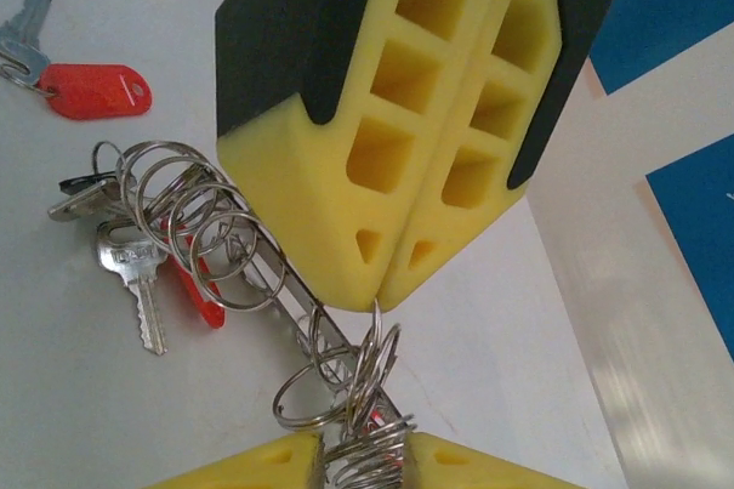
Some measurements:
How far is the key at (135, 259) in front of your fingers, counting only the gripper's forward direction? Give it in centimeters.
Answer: roughly 9.7 centimeters
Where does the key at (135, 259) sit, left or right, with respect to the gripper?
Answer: left
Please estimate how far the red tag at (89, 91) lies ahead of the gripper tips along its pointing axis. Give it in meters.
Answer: roughly 0.136 meters
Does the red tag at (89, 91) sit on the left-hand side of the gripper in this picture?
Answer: yes
